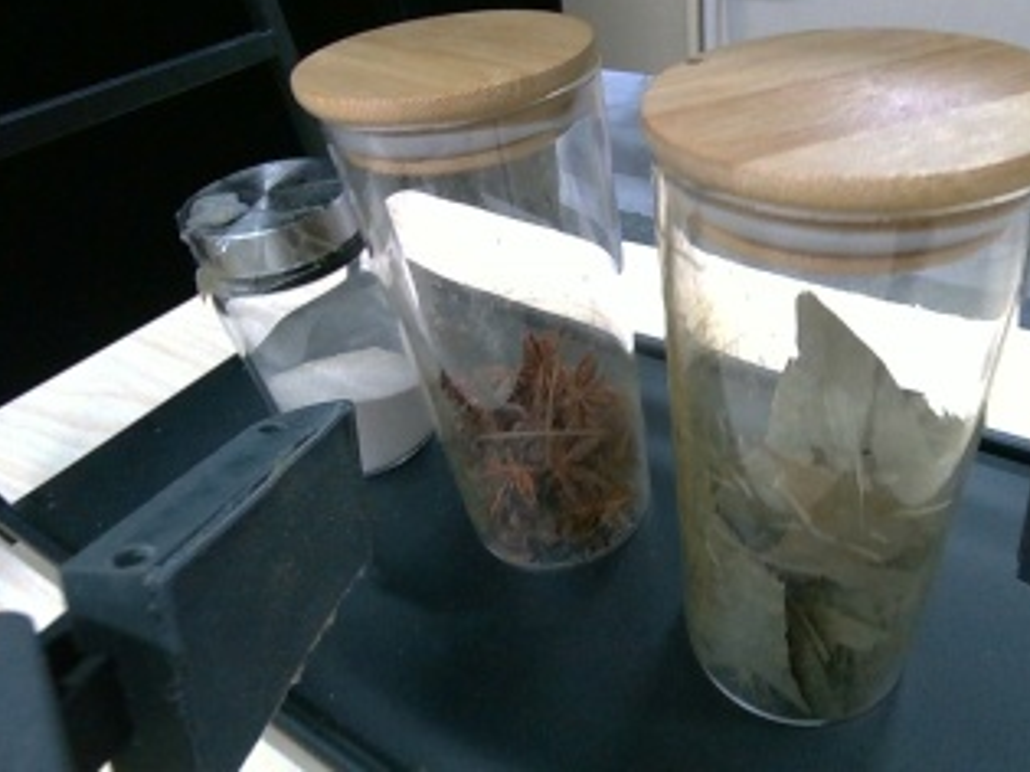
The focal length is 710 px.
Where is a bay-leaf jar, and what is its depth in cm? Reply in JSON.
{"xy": [845, 381], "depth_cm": 11.7}
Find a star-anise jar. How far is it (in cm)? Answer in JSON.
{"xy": [515, 315], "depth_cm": 17.1}
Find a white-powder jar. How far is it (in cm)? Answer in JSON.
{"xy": [315, 338], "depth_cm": 23.3}
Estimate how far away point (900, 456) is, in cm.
12.9
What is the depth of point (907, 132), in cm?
9.8
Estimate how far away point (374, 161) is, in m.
0.15
